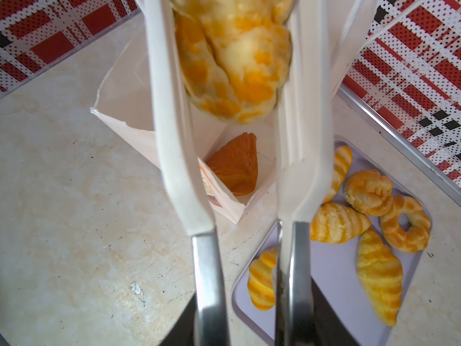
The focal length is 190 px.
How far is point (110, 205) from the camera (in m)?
0.342
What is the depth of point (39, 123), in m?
0.359
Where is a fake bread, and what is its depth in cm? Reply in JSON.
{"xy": [379, 275], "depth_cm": 32.7}
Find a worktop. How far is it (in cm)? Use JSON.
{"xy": [63, 210], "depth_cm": 33.0}
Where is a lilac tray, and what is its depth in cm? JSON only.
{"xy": [333, 270], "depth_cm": 36.2}
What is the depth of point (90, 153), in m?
0.358
